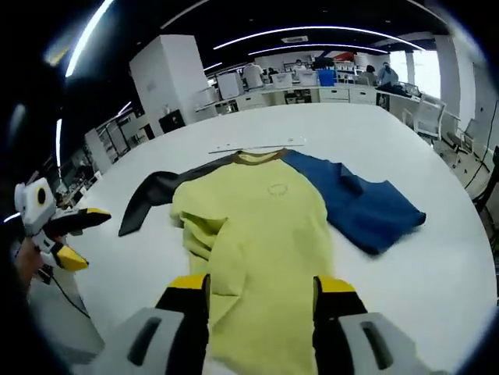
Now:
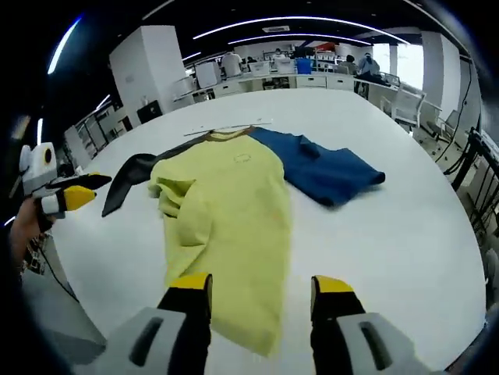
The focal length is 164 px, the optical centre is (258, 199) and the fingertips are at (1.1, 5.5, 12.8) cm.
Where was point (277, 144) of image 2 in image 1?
[314, 172]
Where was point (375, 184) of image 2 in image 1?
[416, 226]
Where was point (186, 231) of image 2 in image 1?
[218, 279]
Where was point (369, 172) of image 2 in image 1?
[412, 213]
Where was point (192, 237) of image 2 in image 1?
[225, 287]
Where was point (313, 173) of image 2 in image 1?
[357, 214]
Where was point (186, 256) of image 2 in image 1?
[219, 307]
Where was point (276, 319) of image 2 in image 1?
[310, 369]
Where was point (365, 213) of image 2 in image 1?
[406, 261]
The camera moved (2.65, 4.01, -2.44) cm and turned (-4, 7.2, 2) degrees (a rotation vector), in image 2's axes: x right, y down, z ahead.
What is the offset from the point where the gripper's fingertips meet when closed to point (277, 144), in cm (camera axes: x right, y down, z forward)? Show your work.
Same point in image 1: (314, 172)
Lens distortion: too large to triangulate
Depth: about 32.1 cm
Right of the camera: about 3.9 cm
Down from the camera: about -11.4 cm
From the fingertips = (right, down, depth) - fingertips = (3.9, -11.4, 32.1) - (1.1, 5.5, 12.8) = (2.8, -16.9, 19.3) cm
Is that point where the fingertips would close? no
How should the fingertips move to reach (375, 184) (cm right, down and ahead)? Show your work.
Same point in image 1: (416, 226)
Lens distortion: too large to triangulate
Depth: about 19.6 cm
Right of the camera: about 17.1 cm
Down from the camera: about -2.2 cm
From the fingertips = (right, down, depth) - fingertips = (17.1, -2.2, 19.6) - (1.1, 5.5, 12.8) = (16.0, -7.7, 6.8) cm
Is that point where the fingertips would close? no
